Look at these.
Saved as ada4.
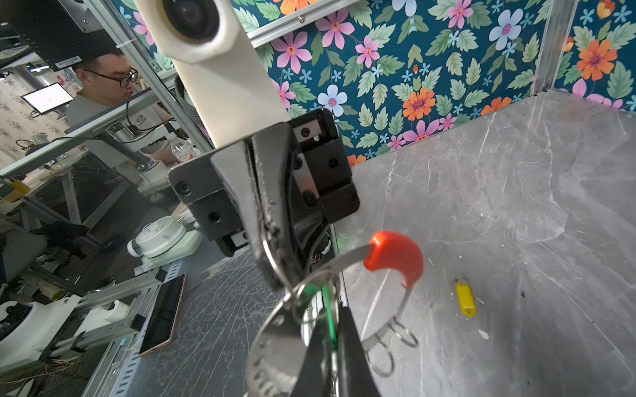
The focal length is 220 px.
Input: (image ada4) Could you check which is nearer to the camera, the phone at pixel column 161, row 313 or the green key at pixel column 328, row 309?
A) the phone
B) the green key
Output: B) the green key
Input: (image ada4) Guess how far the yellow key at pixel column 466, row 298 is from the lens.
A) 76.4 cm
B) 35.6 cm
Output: B) 35.6 cm
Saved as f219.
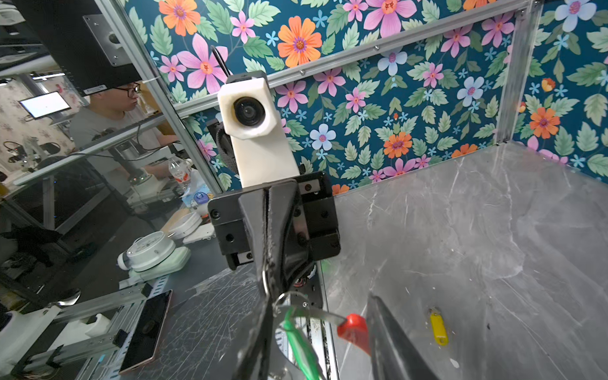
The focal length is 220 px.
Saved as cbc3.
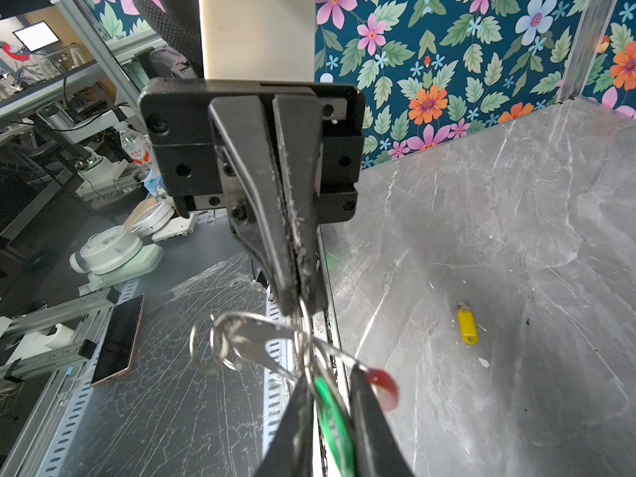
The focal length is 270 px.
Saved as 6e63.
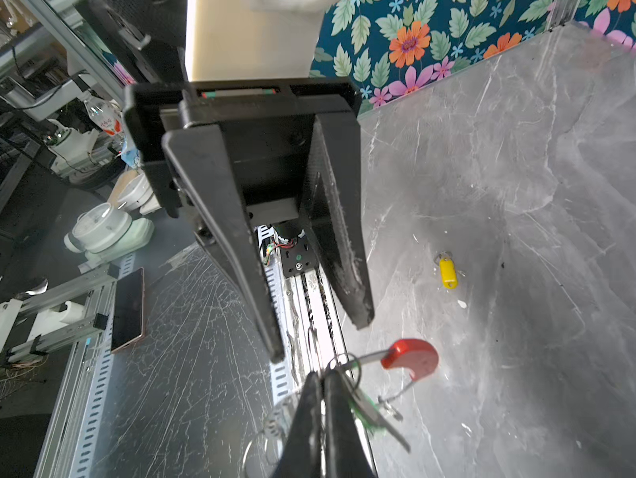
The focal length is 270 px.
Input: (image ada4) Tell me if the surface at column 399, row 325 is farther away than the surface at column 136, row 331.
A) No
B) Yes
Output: A) No
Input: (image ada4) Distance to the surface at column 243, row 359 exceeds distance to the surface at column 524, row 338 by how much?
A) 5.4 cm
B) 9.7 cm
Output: B) 9.7 cm
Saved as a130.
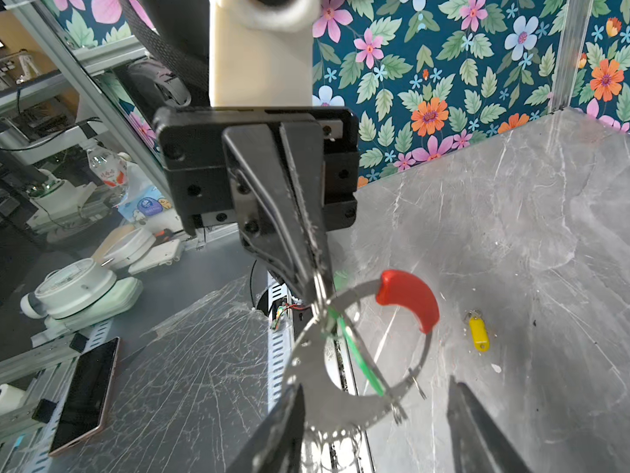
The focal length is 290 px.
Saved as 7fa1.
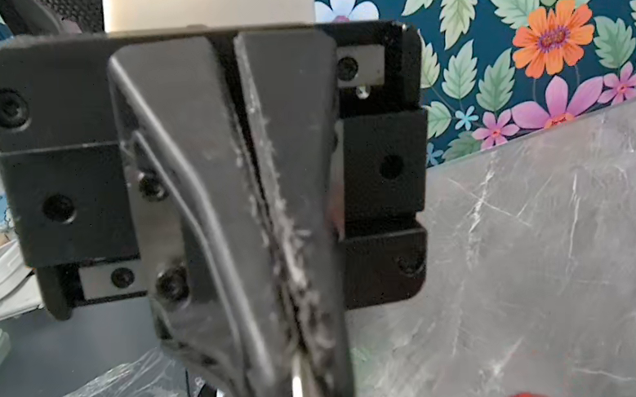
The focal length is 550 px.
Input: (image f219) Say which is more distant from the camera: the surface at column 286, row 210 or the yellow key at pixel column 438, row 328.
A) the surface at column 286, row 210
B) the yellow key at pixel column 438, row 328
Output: B) the yellow key at pixel column 438, row 328
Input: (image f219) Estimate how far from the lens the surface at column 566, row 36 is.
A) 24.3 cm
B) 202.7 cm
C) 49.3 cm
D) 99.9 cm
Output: C) 49.3 cm
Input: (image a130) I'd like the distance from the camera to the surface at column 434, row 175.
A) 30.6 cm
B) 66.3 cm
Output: B) 66.3 cm
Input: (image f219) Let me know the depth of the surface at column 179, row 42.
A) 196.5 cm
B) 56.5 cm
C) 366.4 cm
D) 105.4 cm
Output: B) 56.5 cm
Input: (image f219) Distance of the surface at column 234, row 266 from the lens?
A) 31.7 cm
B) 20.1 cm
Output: B) 20.1 cm
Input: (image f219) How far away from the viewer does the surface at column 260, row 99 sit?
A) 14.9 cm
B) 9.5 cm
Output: A) 14.9 cm
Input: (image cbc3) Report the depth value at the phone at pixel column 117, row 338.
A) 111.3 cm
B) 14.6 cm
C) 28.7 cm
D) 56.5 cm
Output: D) 56.5 cm
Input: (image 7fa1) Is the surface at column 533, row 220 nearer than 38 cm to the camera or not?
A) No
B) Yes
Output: A) No
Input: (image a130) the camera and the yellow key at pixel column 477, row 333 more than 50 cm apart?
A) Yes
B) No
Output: B) No
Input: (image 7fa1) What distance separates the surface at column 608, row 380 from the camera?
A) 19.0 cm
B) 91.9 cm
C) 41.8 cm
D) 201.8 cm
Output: C) 41.8 cm
